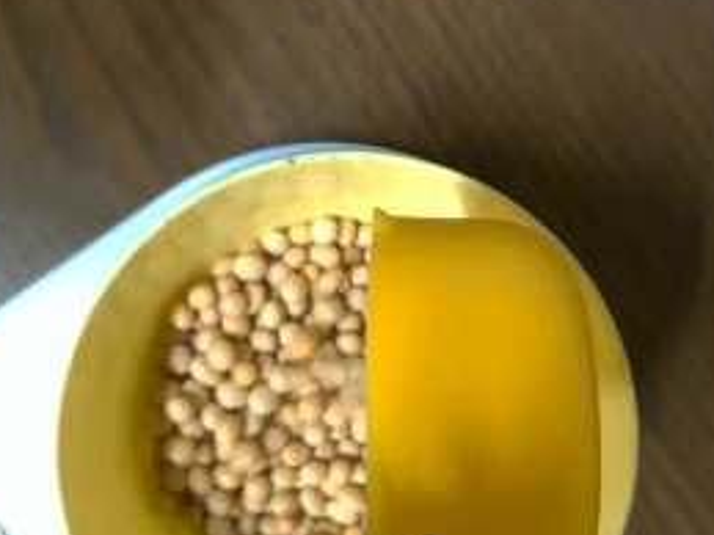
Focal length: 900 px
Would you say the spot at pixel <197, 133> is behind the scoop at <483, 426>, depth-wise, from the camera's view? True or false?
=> true
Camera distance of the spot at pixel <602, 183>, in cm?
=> about 27.0 centimeters
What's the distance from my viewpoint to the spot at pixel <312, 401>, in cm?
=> about 20.8 centimeters
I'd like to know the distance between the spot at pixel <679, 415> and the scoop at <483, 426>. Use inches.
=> about 7.2 inches
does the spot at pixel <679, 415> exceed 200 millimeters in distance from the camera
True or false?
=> true
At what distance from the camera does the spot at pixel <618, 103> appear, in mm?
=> about 271 millimeters
